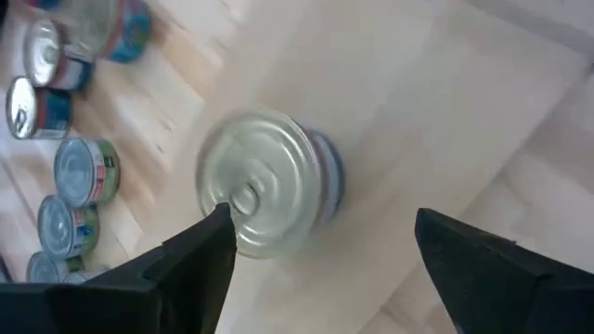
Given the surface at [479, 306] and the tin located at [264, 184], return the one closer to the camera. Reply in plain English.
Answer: Comparing the surface at [479, 306] with the tin located at [264, 184], the nearer to the camera is the surface at [479, 306].
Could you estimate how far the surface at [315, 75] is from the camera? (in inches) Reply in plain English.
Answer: The distance between the lens and the surface at [315, 75] is 7.2 inches.
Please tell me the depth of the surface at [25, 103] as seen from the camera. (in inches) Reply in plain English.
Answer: From where the picture was taken, the surface at [25, 103] is about 15.2 inches away.
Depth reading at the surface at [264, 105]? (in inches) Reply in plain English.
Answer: The z-distance from the camera to the surface at [264, 105] is 7.9 inches.
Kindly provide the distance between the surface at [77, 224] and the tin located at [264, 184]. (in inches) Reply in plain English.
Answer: The actual distance between the surface at [77, 224] and the tin located at [264, 184] is close to 13.4 inches.
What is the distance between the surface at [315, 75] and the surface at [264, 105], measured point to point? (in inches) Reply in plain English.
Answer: As the crow flies, the surface at [315, 75] to the surface at [264, 105] is 1.6 inches.
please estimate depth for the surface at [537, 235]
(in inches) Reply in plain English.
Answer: The camera's distance to the surface at [537, 235] comes out to 5.6 inches.
